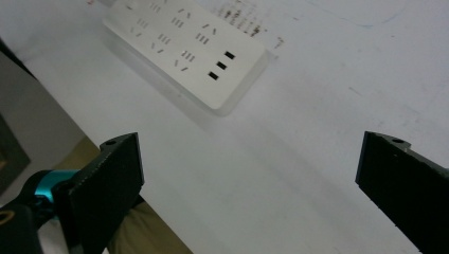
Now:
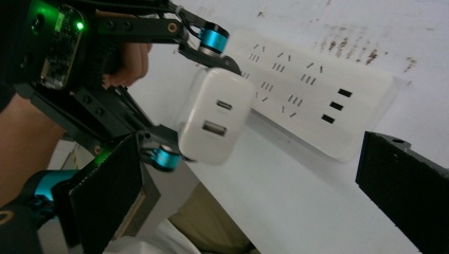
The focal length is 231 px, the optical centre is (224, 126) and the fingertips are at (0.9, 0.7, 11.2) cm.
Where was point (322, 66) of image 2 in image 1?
[215, 28]
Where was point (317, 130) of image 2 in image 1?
[203, 85]
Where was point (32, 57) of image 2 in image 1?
out of view
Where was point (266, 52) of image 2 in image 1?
[167, 4]
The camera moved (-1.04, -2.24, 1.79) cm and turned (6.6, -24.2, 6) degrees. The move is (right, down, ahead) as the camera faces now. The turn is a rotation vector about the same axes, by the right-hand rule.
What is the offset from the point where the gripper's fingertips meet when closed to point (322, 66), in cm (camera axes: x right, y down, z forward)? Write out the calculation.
In image 1: (215, 28)
Lens distortion: small
Corrected for the turn = (215, 28) rotated by (-6.6, 24.2, -6) degrees = (306, 49)
Parallax in y = 49 − 66 = -17 px
Pixels from centre = 49 − 126 = -77 px
Depth = (focal length × move down − pixels from centre × move ahead) ÷ parallax = (231 × (-2.24) − (-77) × 1.79) ÷ (-17) = (-517.44 − (-137.83)) ÷ (-17) = -379.61 ÷ (-17) = 22.3 cm
Right of the camera ≈ 9.6 cm
Down from the camera ≈ -5.9 cm
Offset = (right, down, depth) − fingertips = (9.6, -5.9, 22.3) − (0.9, 0.7, 11.2) = (8.7, -6.6, 11.1) cm
Would closing now pinch that exact spot? no
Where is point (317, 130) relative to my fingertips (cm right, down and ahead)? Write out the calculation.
In image 1: (203, 85)
Lens distortion: small
Corrected for the turn = (203, 85) rotated by (-6.6, 24.2, -6) degrees = (300, 108)
Parallax in y = 108 − 130 = -22 px
Pixels from centre = 108 − 126 = -18 px
Depth = (focal length × move down − pixels from centre × move ahead) ÷ parallax = (231 × (-2.24) − (-18) × 1.79) ÷ (-22) = (-517.44 − (-32.22)) ÷ (-22) = -485.22 ÷ (-22) = 22.1 cm
Right of the camera = (x − centre x) × depth ÷ focal length = (317 − 224) × 22.1 ÷ 231 = 8.9 cm
Down from the camera = (y − centre y) × depth ÷ focal length = (130 − 126) × 22.1 ÷ 231 = 0.4 cm
Offset = (right, down, depth) − fingertips = (8.9, 0.4, 22.1) − (0.9, 0.7, 11.2) = (8.0, -0.3, 10.9) cm
Would closing now pinch that exact spot? no
